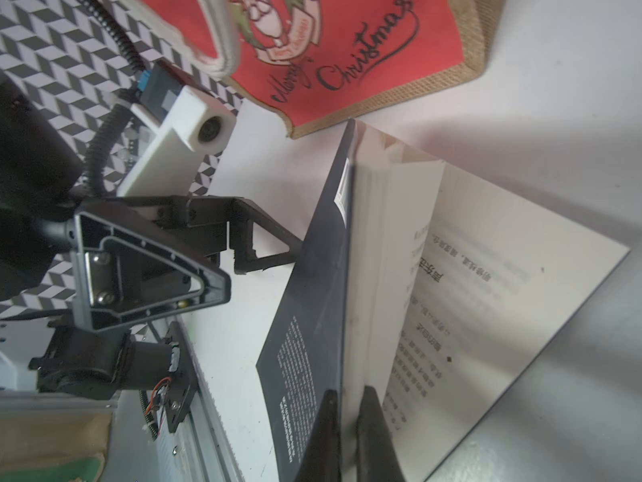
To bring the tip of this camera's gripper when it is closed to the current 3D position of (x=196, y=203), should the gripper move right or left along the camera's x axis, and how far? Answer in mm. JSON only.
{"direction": "left", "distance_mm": 90}

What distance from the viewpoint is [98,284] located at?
0.149 metres

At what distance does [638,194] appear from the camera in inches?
4.02

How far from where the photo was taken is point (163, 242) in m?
0.140

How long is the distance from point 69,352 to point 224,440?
0.204 metres

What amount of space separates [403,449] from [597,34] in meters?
0.216

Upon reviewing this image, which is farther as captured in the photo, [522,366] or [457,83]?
[457,83]

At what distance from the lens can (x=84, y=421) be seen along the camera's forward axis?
527 mm

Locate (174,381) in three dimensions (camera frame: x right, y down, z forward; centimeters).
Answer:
(-19.0, 17.1, 34.8)

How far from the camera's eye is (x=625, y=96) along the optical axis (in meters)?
0.116

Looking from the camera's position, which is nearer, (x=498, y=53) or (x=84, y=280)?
(x=84, y=280)

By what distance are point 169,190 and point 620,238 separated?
0.237 metres

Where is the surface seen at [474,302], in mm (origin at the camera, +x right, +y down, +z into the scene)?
(75, 28, 130)

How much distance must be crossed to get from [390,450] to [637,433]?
9.2 centimetres

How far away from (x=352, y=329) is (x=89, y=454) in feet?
2.421

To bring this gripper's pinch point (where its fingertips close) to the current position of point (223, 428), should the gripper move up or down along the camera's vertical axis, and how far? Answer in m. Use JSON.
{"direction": "down", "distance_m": 0.118}

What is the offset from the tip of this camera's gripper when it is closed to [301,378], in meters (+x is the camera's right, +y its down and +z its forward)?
(-0.014, 0.025, 0.069)

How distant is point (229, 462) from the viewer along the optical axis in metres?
0.238

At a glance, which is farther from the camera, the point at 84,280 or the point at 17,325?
the point at 17,325

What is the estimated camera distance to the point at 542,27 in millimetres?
157

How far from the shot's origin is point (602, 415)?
0.297ft

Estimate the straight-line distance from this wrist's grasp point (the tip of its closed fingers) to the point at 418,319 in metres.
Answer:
0.076

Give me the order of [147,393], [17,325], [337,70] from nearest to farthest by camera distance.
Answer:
[337,70]
[17,325]
[147,393]

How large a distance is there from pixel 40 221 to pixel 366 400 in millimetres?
224

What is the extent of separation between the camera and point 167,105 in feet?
0.565

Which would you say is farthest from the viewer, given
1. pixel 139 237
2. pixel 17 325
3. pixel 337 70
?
pixel 17 325

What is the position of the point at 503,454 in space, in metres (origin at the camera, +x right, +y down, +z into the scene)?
(0.074, 0.081, 0.106)
